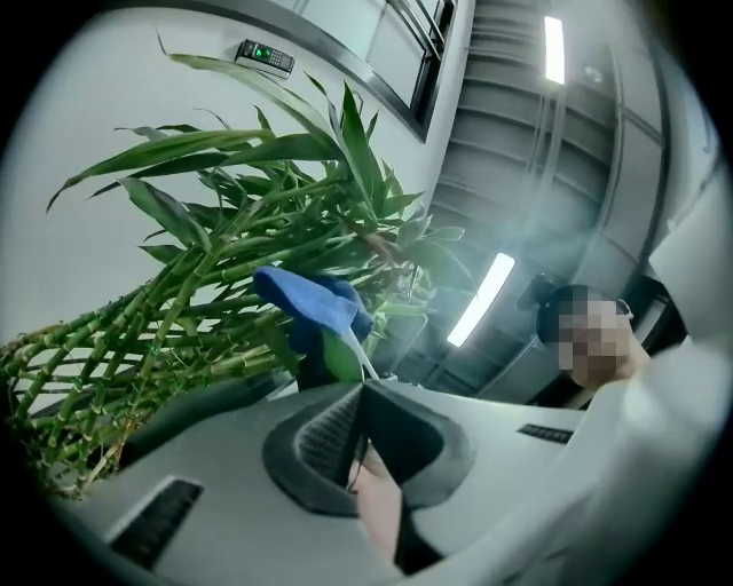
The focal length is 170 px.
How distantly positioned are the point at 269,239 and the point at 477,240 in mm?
2215

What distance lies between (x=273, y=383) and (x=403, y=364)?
2436 mm

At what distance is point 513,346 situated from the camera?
185.4cm

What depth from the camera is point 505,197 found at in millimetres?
1468

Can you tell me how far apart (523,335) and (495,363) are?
1.955 ft

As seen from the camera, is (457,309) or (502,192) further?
(457,309)

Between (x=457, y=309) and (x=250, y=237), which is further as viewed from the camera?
(x=457, y=309)

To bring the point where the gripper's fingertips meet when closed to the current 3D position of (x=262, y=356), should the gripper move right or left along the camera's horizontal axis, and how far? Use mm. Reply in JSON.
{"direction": "left", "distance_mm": 181}

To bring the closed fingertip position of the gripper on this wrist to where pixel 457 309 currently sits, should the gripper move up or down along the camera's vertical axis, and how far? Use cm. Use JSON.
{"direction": "down", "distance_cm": 20.3}

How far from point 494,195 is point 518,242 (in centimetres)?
59.4

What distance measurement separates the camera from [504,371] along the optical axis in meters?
1.74

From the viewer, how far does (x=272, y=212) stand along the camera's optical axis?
283 millimetres

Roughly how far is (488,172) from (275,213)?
2.31m

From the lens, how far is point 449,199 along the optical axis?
1.85 metres

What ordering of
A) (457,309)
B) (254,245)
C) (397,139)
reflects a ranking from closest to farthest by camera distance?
1. (254,245)
2. (397,139)
3. (457,309)

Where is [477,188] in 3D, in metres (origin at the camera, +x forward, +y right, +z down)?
(1.623, 1.291, -1.190)

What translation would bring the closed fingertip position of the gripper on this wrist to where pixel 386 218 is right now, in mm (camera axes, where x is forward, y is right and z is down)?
(309, 46, -240)

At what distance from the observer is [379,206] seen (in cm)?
40.5

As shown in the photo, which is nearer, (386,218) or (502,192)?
(386,218)

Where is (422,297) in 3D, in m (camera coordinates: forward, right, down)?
(2.039, 0.690, 0.073)

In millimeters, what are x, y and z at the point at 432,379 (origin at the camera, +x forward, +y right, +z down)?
(2753, 1187, 1566)

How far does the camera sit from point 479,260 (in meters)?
1.87

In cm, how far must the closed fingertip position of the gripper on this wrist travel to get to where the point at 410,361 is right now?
318.3

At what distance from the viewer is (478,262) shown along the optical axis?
1.89m

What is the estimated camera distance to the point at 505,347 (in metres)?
1.93

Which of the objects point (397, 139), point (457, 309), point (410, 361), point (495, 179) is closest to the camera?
point (397, 139)

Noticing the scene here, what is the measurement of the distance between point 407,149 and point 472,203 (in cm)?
111.0
